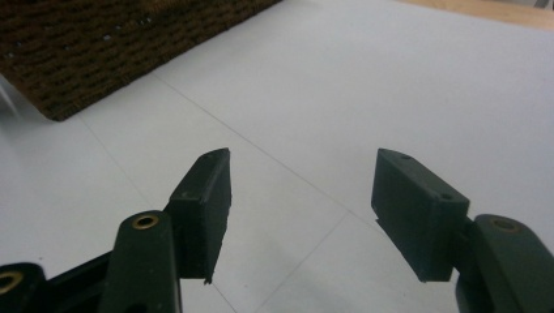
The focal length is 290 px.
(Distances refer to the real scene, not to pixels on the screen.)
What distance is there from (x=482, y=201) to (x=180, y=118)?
0.831 feet

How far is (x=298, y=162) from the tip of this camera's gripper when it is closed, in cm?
10.9

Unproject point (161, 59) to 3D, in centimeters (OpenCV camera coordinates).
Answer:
(-13.9, -11.7, 34.1)

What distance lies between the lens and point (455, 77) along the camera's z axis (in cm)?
26.1

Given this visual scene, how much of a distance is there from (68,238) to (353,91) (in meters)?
0.26

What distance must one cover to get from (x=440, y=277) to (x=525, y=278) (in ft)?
0.08

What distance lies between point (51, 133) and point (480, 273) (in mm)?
358

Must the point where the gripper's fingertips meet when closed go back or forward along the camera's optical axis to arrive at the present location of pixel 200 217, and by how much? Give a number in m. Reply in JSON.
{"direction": "back", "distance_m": 0.041}

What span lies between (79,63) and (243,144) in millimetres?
197

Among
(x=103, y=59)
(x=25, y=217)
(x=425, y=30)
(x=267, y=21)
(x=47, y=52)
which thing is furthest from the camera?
(x=267, y=21)

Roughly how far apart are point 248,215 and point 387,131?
0.13 m

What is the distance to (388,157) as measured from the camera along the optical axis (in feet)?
0.31

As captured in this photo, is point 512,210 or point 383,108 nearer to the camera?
point 512,210

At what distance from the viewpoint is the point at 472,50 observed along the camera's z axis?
0.933 ft

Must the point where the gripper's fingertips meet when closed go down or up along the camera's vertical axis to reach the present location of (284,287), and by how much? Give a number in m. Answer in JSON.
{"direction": "down", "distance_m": 0.069}

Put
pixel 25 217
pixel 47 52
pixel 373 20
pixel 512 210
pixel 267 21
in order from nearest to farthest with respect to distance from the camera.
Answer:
1. pixel 512 210
2. pixel 25 217
3. pixel 47 52
4. pixel 373 20
5. pixel 267 21

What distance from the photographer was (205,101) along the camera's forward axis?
0.29m

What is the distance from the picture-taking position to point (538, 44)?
0.28 meters

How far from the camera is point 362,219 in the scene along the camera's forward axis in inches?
7.18

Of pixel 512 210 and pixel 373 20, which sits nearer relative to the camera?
pixel 512 210

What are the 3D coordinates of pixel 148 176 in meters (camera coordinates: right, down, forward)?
(-0.105, 0.017, 0.232)

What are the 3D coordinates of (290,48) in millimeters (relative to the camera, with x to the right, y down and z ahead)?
(17, -126, 333)

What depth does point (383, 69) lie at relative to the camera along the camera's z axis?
28.3cm

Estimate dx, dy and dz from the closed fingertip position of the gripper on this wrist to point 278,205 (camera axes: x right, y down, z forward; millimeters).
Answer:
(-7, 28, 86)

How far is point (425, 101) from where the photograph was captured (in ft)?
0.81

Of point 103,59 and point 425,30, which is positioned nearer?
point 103,59

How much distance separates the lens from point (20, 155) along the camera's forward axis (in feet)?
0.89
